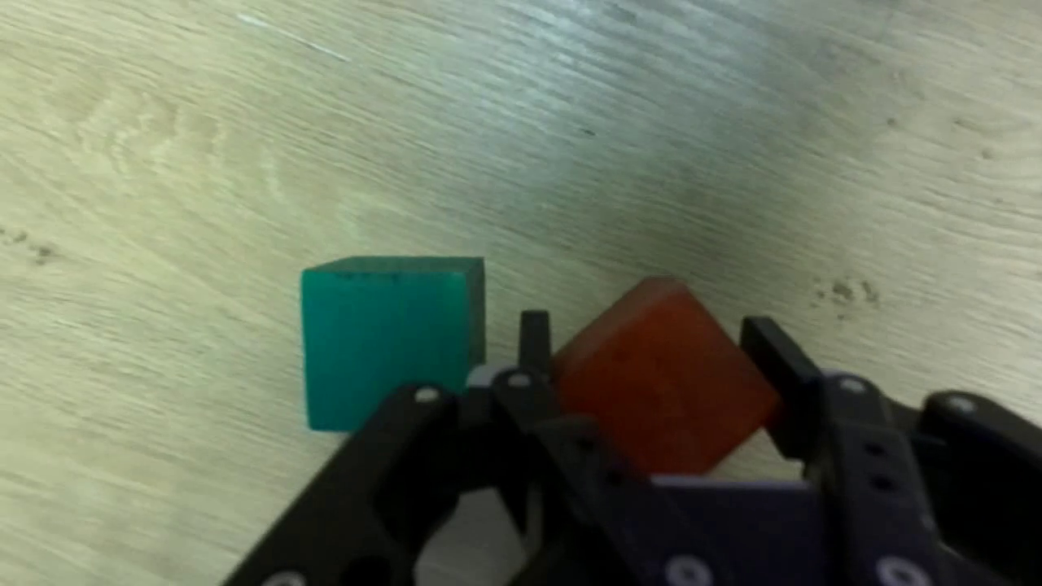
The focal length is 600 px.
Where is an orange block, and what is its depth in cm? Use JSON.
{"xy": [653, 371], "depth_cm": 14.1}
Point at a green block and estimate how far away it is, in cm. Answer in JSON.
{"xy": [392, 308], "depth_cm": 17.0}
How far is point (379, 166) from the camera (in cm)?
21.6
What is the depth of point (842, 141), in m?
0.210
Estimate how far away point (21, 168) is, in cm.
22.2
